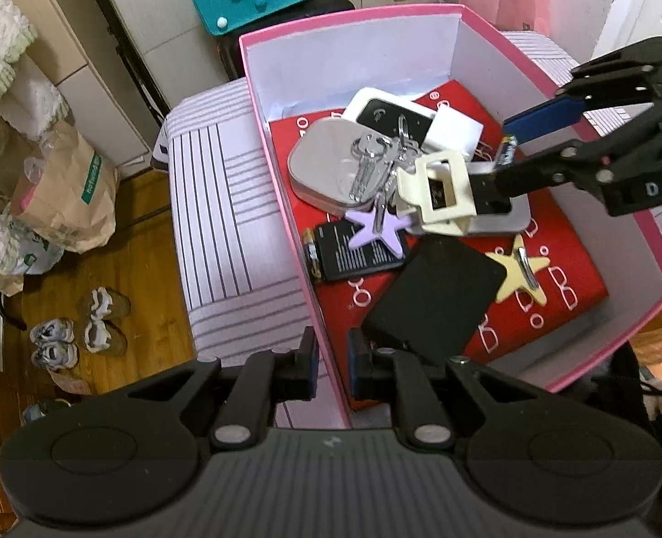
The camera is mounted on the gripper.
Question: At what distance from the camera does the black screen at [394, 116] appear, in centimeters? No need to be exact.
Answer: 28 centimeters

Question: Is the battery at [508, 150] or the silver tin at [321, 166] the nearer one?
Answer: the battery

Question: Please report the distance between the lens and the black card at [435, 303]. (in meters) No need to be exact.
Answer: 0.20 meters

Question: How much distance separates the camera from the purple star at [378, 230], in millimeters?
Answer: 232 millimeters

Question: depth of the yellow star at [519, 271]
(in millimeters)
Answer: 208 millimeters

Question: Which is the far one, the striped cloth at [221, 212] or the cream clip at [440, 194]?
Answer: the striped cloth

